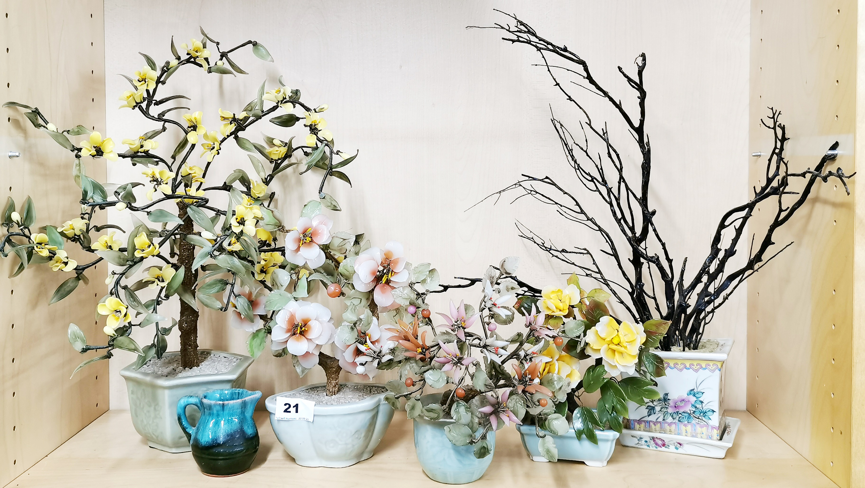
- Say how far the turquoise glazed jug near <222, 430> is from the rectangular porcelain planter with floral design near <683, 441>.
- They're about 526mm apart.
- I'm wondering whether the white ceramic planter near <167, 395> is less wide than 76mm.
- No.
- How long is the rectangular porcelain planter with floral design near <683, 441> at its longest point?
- around 136mm
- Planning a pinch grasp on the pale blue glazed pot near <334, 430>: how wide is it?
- I'd put it at 130mm.
